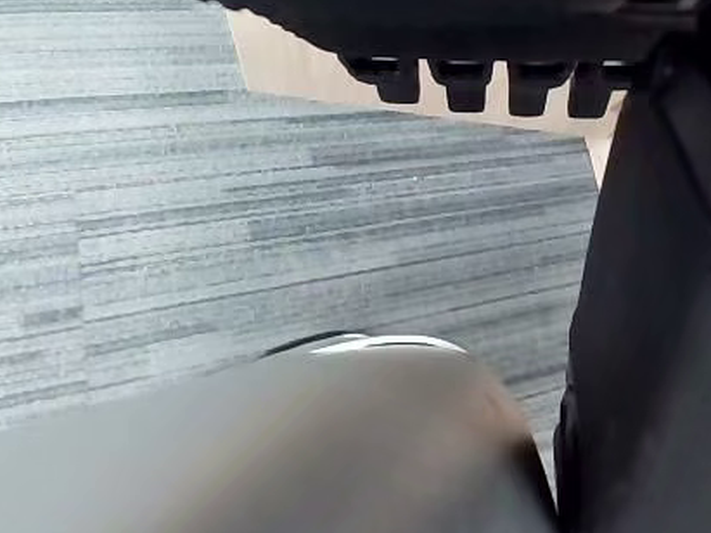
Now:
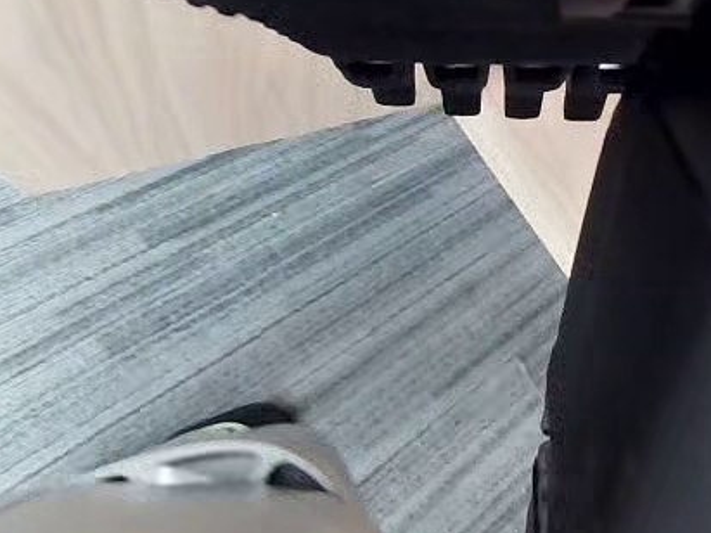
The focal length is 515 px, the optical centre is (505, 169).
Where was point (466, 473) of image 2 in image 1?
hidden
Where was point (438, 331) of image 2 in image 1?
[507, 334]
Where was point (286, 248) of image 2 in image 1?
[413, 209]
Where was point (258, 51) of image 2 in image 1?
hidden
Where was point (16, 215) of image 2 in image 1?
[227, 100]
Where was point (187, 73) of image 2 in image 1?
hidden
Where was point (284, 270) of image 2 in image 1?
[405, 227]
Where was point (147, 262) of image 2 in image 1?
[307, 176]
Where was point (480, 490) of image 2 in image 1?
hidden
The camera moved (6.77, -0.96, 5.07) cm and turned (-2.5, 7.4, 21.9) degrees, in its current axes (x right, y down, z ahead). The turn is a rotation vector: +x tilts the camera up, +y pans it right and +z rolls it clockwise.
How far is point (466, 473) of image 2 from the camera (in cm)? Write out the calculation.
Same point in image 1: hidden, so can't triangulate
Depth ≈ 53.6 cm
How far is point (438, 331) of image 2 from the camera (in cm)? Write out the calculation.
Same point in image 1: (507, 334)
Lens distortion: small
Without the rotation = (507, 334) rotated by (2.5, -7.4, -21.9) degrees = (499, 310)
Disparity in x = 499 - 438 = 61 px
Pixels from centre = 499 - 505 = -6 px
Depth = (focal length × move right - pixels from centre × move ahead) / disparity = (515 × 6.77 - (-6) × 5.07) / 61 = (3486.55 - (-30.42)) / 61 = 3516.97 / 61 = 57.7 cm
